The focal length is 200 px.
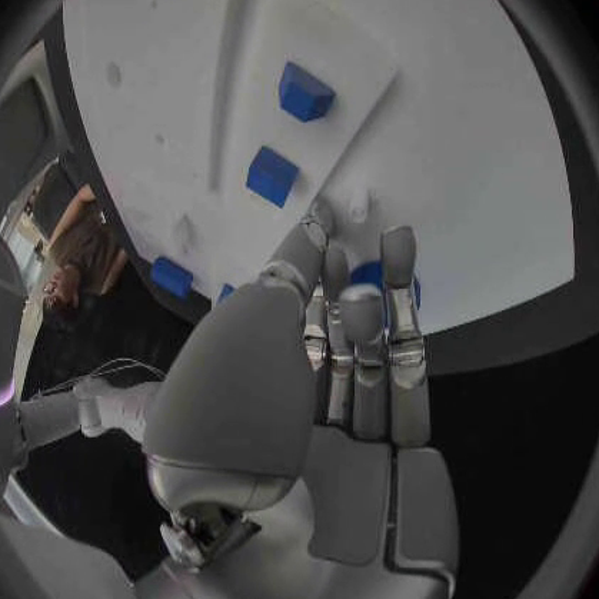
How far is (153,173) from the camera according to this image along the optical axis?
119 mm

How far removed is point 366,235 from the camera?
0.392 feet

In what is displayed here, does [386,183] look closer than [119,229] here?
Yes

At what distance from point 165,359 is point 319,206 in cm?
116.1

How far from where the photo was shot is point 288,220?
0.124m

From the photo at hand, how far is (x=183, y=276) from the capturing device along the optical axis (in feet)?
0.828

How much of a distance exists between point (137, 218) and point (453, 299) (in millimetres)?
307

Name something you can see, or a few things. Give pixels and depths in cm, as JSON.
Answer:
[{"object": "board", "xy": [413, 139], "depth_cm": 6.8}]

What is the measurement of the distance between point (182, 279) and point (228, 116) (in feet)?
0.726

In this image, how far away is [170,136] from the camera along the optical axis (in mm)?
90

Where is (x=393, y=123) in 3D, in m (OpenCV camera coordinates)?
(0.042, -0.061, 0.067)

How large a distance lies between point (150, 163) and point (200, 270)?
0.145m

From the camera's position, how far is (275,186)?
8.4cm

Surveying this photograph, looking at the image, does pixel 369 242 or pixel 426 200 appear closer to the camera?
pixel 426 200

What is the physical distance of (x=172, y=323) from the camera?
973 mm

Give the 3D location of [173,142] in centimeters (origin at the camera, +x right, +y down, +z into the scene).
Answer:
(-7.8, -8.2, 9.3)

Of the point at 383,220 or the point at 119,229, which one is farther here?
the point at 119,229

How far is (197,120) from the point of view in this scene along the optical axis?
3.14 inches
